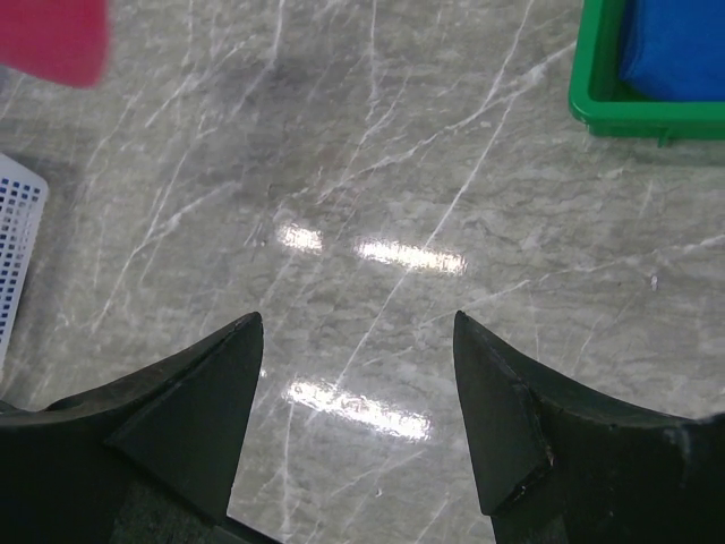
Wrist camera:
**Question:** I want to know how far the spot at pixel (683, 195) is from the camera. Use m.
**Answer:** Approximately 0.308 meters.

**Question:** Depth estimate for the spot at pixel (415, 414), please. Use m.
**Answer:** 0.357 meters or so.

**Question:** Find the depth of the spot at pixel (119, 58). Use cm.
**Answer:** That's 55.2 centimeters.

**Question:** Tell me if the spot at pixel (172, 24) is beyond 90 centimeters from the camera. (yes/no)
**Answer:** No

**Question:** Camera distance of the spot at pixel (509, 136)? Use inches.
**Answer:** The depth is 14.1 inches.

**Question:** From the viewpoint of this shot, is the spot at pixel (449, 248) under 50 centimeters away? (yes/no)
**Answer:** Yes

